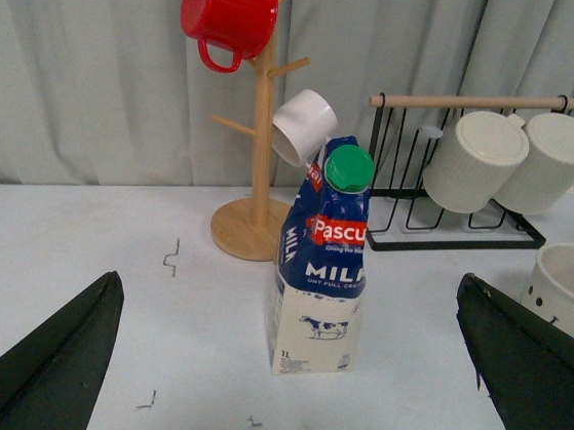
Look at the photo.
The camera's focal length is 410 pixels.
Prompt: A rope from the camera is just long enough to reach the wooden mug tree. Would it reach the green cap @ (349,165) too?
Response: yes

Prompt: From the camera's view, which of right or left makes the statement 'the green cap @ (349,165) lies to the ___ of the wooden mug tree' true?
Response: right

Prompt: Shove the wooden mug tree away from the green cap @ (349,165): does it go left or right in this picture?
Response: left

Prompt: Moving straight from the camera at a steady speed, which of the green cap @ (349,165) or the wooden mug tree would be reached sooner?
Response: the green cap

